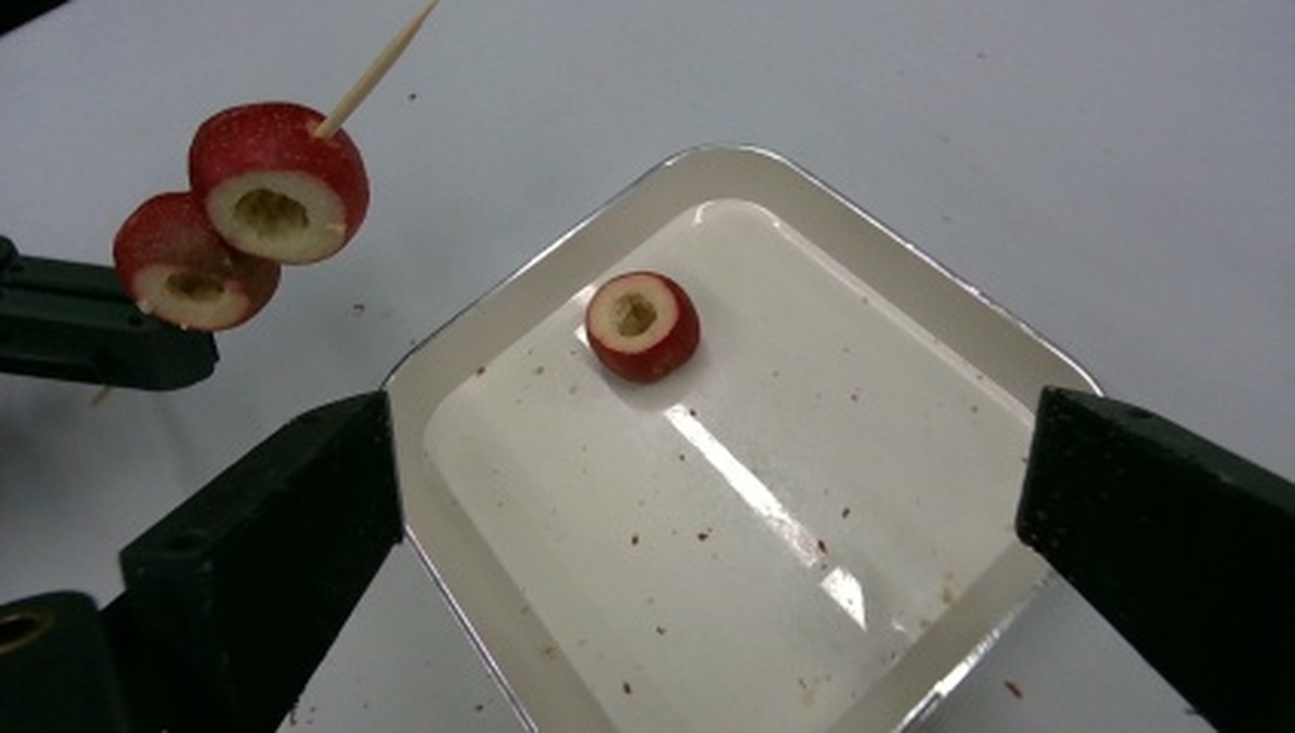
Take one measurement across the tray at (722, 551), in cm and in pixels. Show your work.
Physical size ≈ 15.0 cm
Edges: (492, 665), (980, 297)
Size in pixels = √((980 − 492)² + (665 − 297)²) = 611 px
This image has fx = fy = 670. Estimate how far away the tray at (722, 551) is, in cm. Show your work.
Distance from the camera = focal length × physical size / size in pixels = 670 × 15.0 / 611 = 16.4 cm
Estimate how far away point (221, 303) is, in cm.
13.9
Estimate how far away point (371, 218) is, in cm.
24.4
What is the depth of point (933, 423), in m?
0.173
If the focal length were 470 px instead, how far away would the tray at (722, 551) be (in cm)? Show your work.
Distance from the camera = focal length × physical size / size in pixels = 470 × 15.0 / 611 = 11.5 cm
